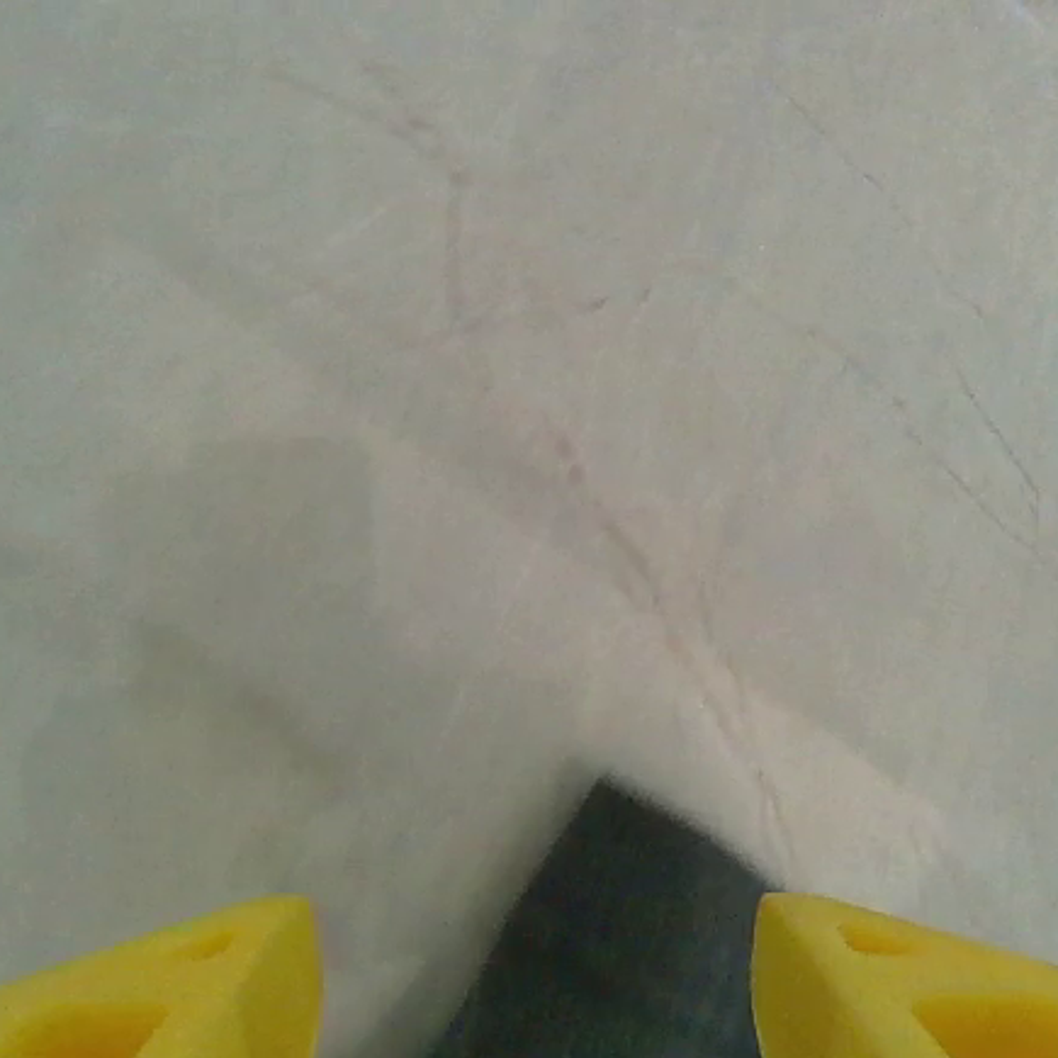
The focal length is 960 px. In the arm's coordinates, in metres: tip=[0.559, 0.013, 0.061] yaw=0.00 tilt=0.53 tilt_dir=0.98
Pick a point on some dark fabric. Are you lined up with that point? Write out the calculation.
Dark fabric: at (599, 1042)
Going straight down, the gripper lands at: (456, 852)
Error right in the image ≈ 0.016 m
Error up in the image ≈ -0.023 m
Image right, in the arm's axes = (cos(yaw), sin(yaw)) = (cos(0.00), sin(0.00)) = (1.000, 0.000)
Image up, in the arm's axes = (-sin(yaw), cos(yaw)) = (0.000, 1.000)
Move = error right * image right + error up * image up = 0.016 * (1.000, 0.000) + (-0.023) * (0.000, 1.000) = (0.016, -0.023) m
Target = tip + move = (0.559, 0.013) + (0.016, -0.023) = (0.575, -0.010) m
Length of the move = sqrt(0.016^2 + (-0.023)^2) = 0.028 m
Lined up (within 0.02 m)? 0.028 >= 0.02, so no
